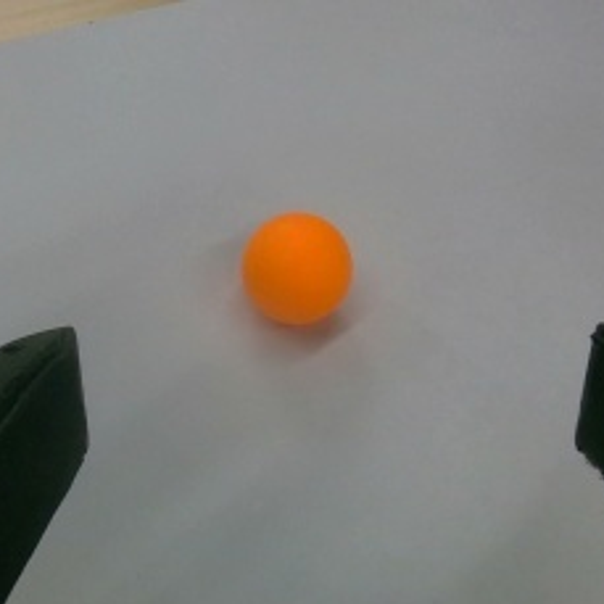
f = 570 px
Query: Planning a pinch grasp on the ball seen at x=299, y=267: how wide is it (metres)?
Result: 0.04 metres
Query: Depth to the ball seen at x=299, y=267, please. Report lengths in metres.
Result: Around 0.19 metres.
